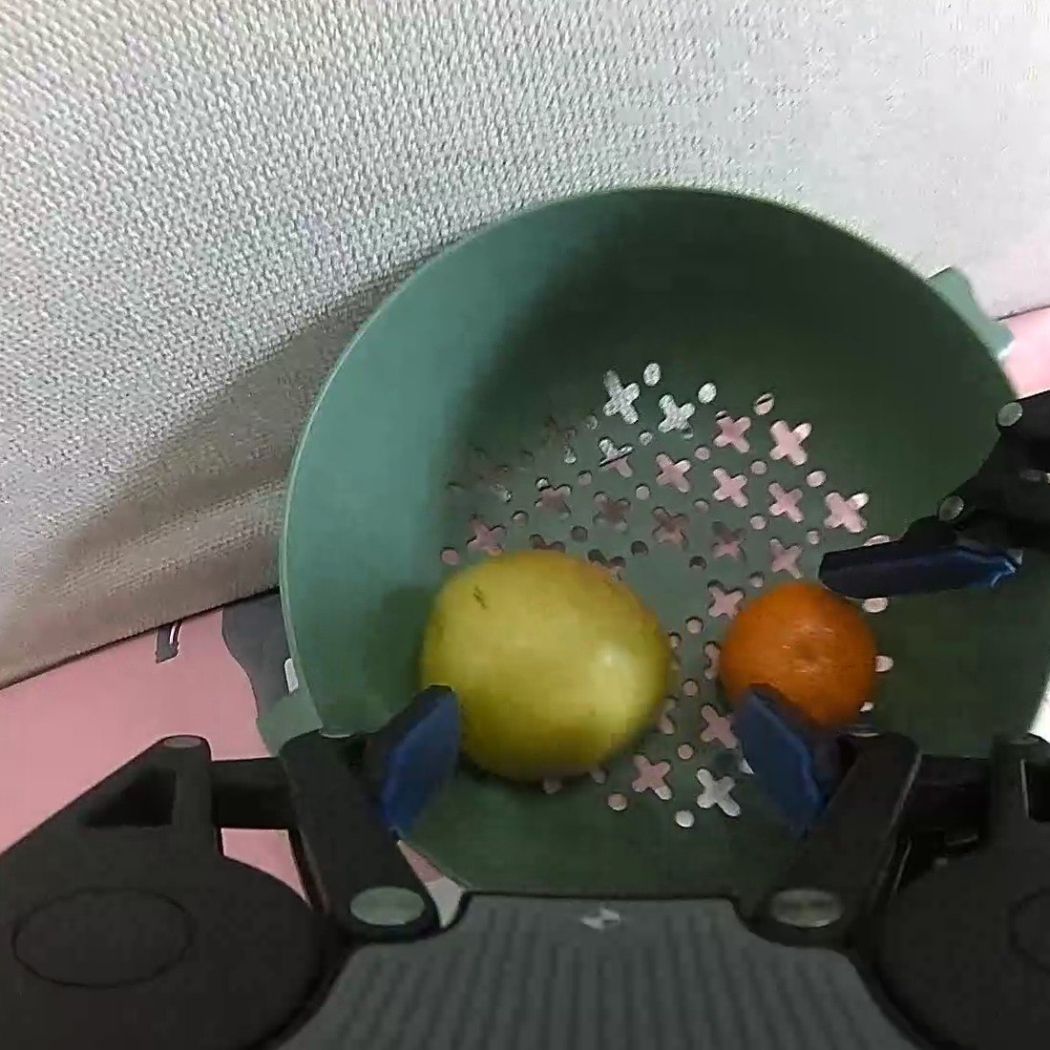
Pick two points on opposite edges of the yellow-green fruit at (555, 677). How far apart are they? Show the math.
Real span ≈ 6.2 cm
Edges: (481, 561), (609, 761)
Apparent span = sqrt((609 - 481)^2 + (761 - 561)^2) = 237 px
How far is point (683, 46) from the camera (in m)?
0.17
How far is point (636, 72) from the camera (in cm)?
17.3
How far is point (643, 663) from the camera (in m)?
0.18
